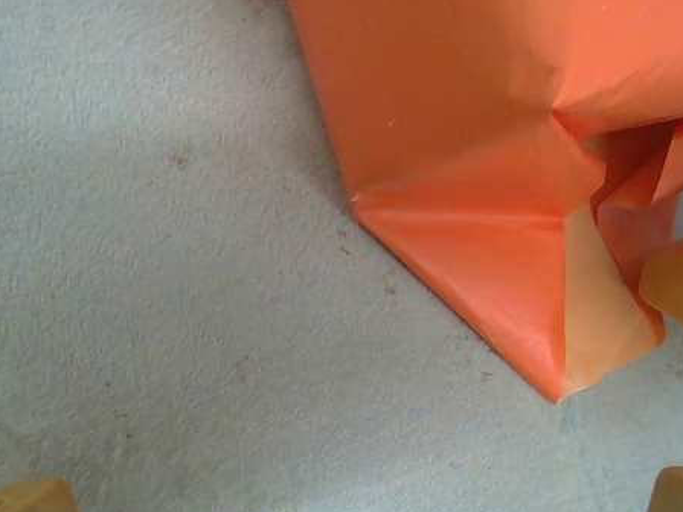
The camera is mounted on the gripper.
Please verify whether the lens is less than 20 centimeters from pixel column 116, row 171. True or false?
True
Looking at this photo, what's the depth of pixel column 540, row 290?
16.2 centimeters
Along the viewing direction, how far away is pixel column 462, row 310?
15.6 centimeters
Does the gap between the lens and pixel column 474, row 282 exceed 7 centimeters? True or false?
True
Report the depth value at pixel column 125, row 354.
11.8 centimeters
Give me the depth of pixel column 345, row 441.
13.8 centimeters
